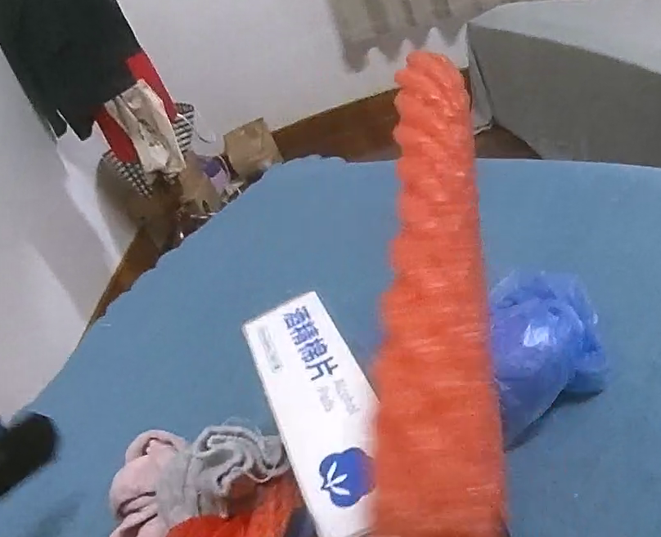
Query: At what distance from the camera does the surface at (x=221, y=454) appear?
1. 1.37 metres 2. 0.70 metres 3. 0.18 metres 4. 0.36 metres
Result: 3. 0.18 metres
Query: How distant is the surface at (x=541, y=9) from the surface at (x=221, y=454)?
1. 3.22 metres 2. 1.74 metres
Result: 2. 1.74 metres
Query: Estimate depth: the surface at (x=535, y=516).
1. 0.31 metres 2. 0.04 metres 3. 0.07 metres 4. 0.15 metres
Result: 4. 0.15 metres
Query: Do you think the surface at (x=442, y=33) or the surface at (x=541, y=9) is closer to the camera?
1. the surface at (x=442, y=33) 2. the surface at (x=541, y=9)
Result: 2. the surface at (x=541, y=9)
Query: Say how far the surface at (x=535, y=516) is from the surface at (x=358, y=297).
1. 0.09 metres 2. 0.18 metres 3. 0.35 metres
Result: 2. 0.18 metres
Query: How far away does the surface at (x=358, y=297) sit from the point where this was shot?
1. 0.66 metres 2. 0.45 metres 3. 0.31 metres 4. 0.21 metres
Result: 3. 0.31 metres
